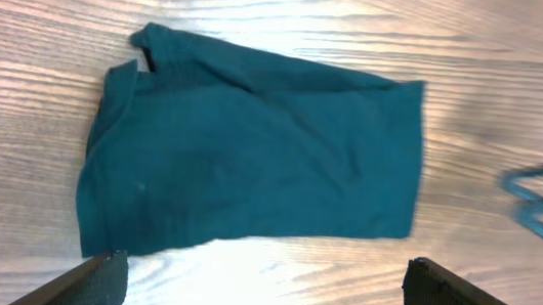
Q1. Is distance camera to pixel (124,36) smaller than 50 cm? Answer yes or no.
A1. yes

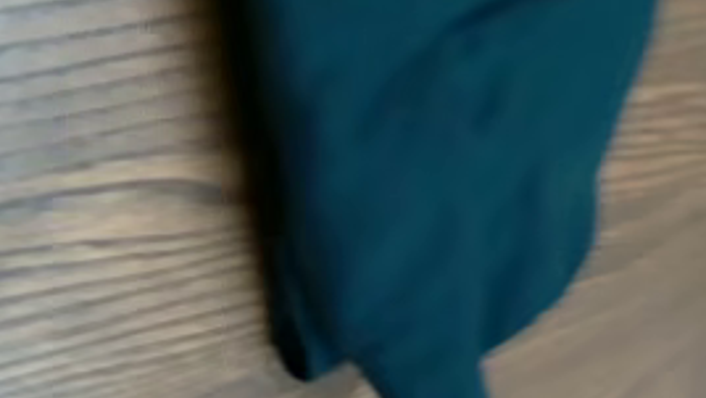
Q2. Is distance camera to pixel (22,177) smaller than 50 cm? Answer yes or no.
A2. yes

